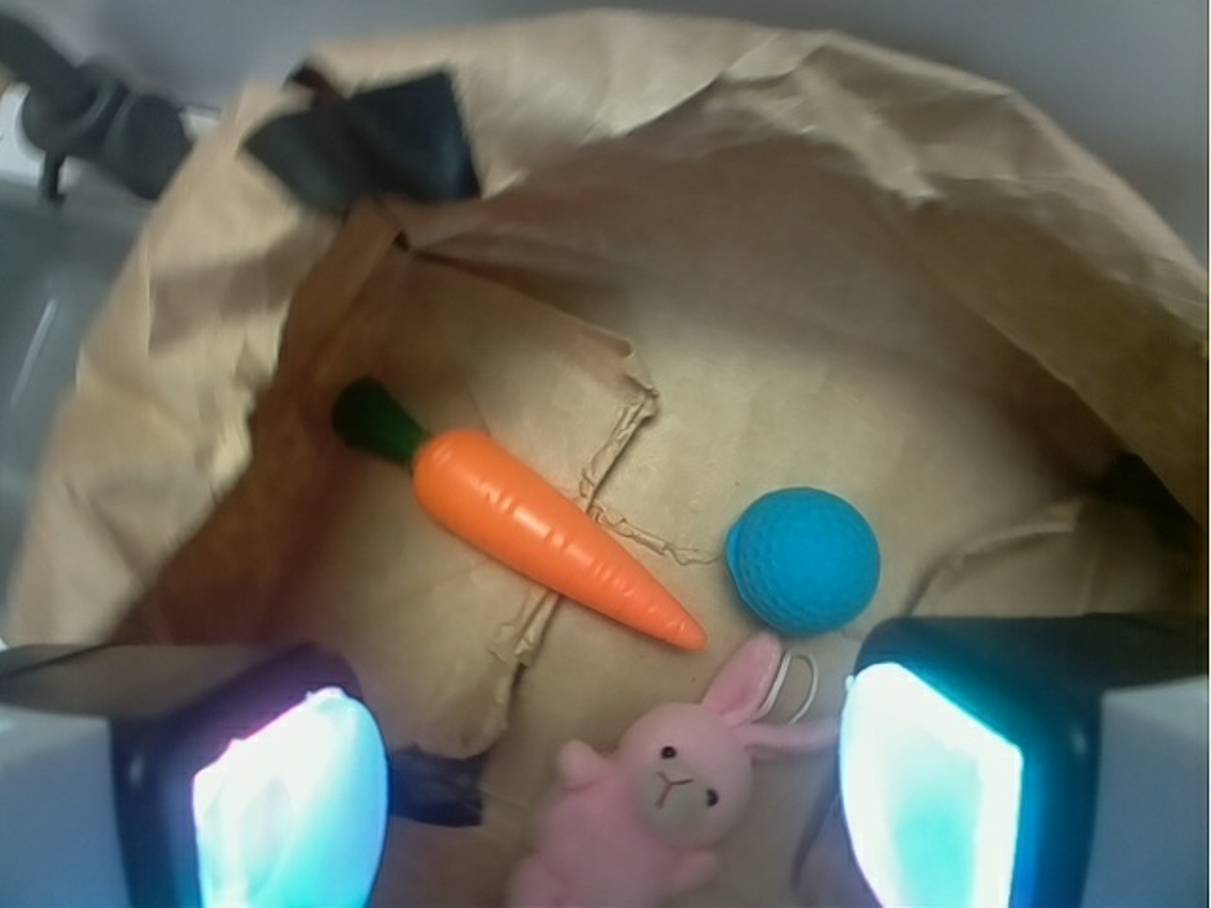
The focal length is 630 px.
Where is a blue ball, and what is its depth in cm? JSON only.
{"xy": [805, 560], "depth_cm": 16.3}
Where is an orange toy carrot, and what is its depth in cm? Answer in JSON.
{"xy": [547, 528], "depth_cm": 17.2}
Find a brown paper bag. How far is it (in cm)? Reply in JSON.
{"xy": [911, 248], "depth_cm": 14.9}
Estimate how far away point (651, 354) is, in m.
0.201
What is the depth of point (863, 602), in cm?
16.4
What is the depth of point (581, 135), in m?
0.114
